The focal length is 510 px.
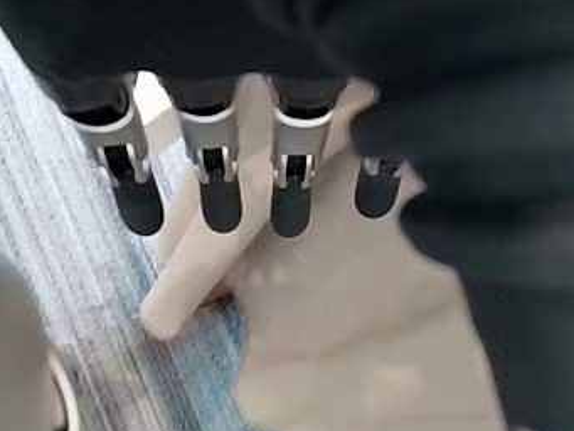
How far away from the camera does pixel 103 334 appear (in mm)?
551

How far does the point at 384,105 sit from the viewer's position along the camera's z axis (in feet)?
0.214

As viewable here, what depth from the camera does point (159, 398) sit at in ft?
1.806

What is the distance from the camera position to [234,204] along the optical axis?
0.595 ft

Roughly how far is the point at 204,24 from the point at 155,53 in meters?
0.012

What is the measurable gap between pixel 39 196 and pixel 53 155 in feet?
0.163

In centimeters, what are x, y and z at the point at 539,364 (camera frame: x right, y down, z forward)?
(3.1, 1.8, 6.3)

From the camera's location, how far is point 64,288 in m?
0.551

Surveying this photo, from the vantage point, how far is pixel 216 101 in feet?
0.457

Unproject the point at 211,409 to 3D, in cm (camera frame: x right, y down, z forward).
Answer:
(-8.7, 22.5, 56.3)

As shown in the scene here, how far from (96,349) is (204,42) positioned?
0.533 metres

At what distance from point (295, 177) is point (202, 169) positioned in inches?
1.21

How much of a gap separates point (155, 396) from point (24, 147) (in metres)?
0.318

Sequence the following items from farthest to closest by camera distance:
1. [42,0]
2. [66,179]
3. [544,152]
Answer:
[66,179], [42,0], [544,152]

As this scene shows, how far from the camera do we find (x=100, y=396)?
533 millimetres

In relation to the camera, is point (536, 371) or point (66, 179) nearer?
point (536, 371)

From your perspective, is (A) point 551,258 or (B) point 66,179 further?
(B) point 66,179

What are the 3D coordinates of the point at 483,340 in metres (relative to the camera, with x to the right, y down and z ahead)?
(0.027, 0.017, 0.070)

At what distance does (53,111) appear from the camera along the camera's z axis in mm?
592

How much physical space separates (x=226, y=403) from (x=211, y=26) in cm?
55.3

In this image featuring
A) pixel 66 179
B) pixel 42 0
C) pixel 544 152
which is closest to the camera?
pixel 544 152

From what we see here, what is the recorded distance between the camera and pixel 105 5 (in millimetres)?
75

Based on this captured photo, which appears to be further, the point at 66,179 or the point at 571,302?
the point at 66,179
